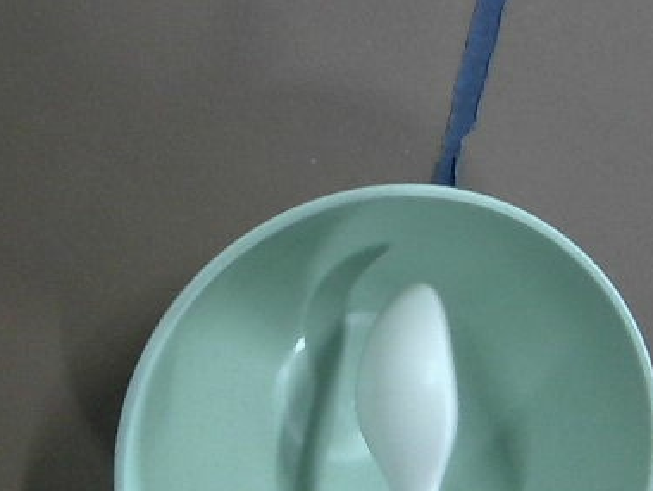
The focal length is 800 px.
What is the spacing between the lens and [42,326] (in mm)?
231

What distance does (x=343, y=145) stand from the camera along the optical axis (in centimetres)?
24.1

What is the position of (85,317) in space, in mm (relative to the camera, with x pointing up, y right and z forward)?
(-21, -69, 233)

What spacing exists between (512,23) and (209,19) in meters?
0.093

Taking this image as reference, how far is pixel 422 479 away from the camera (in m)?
0.198

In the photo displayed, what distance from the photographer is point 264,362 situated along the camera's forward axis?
22.8cm

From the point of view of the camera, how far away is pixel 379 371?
0.207 meters

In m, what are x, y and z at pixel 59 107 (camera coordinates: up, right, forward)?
(0.039, -0.075, 0.227)

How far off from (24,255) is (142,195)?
3.6 centimetres

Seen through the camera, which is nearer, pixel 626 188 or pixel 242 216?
pixel 242 216

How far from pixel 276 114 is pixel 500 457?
4.80 inches

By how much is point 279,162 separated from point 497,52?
2.99 inches

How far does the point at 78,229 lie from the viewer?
9.08 inches

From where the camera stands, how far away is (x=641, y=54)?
254mm

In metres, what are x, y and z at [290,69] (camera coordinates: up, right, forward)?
(0.052, -0.011, 0.236)

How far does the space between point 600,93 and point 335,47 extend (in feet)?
0.286

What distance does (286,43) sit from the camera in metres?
0.236

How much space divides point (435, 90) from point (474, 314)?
6.9 cm

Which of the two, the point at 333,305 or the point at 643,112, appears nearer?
the point at 333,305

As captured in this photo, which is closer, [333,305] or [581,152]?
[333,305]

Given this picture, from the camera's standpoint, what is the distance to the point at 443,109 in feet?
0.805
